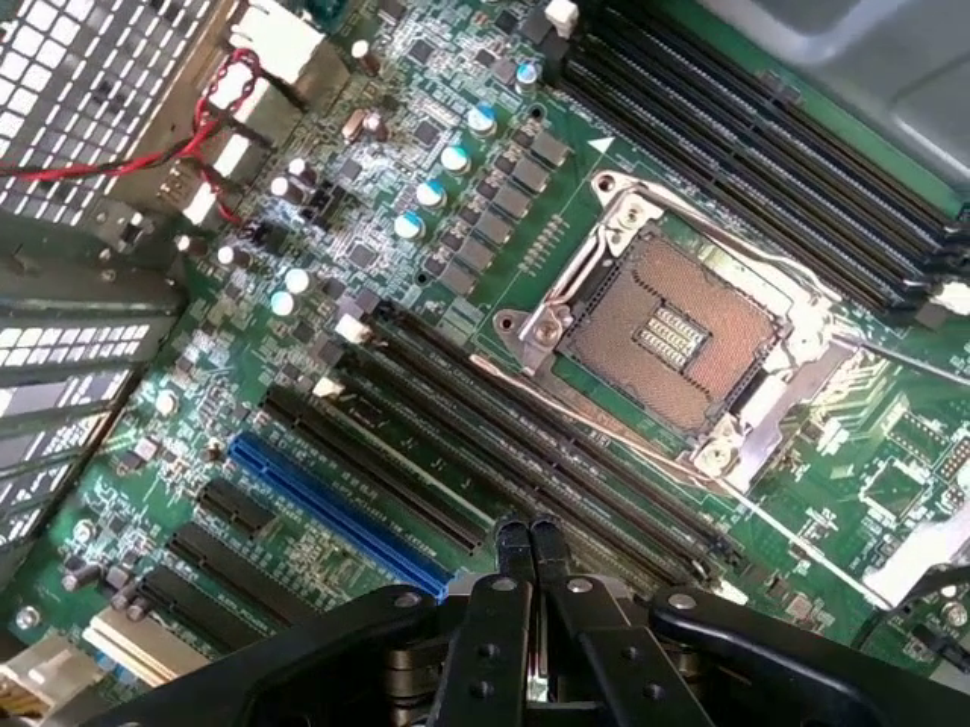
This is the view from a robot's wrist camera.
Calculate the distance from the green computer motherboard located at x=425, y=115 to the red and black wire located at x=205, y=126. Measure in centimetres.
roughly 6.8 cm
